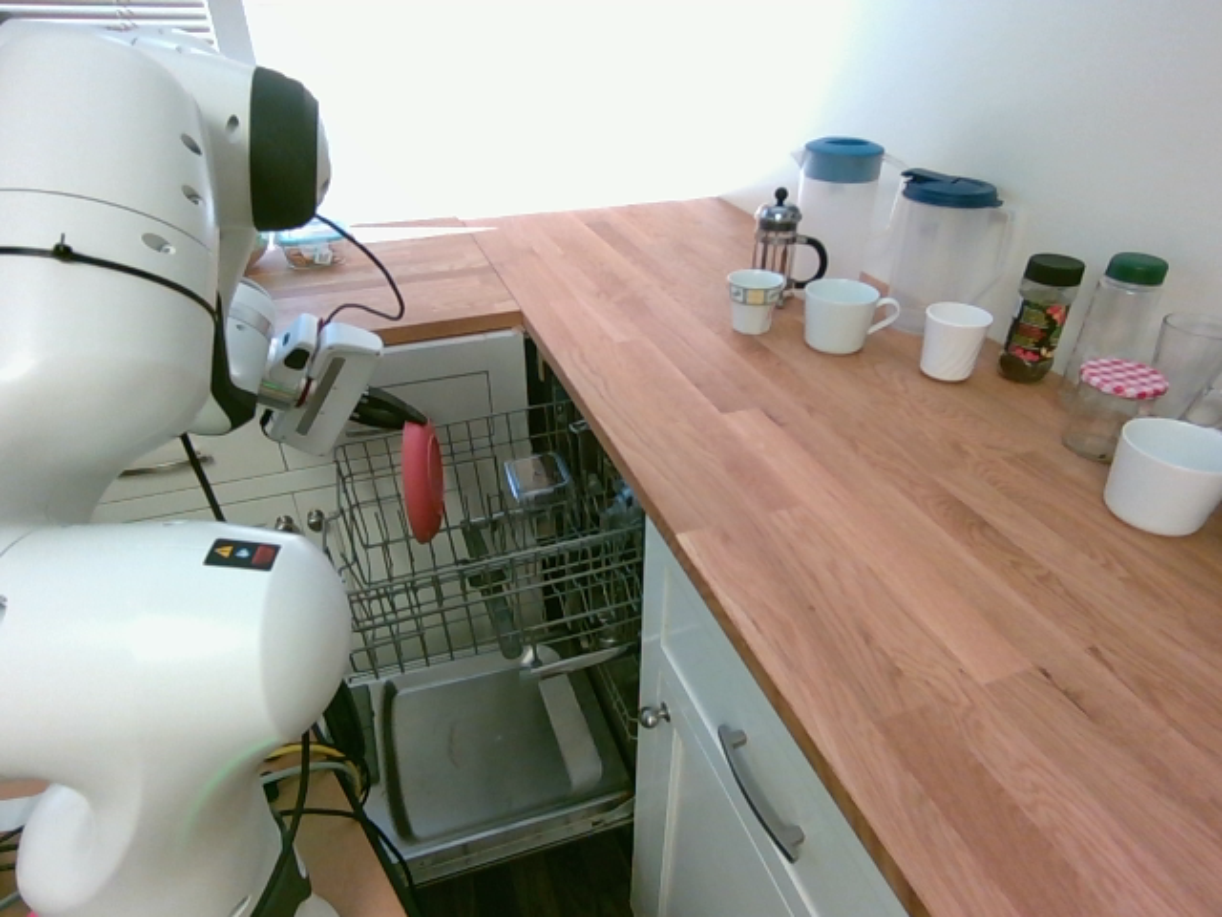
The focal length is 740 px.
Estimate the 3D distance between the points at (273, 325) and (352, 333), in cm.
10.9
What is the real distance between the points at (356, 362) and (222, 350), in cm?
23.7
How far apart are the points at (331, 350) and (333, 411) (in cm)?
10.6
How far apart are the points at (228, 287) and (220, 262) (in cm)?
3.0
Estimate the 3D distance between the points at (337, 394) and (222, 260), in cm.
33.9
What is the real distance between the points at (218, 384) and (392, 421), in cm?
30.5
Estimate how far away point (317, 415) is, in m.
0.981
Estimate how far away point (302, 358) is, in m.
0.897
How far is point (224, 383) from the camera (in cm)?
73.8
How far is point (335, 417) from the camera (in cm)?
99.0
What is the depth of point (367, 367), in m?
0.946
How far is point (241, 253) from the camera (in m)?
0.657
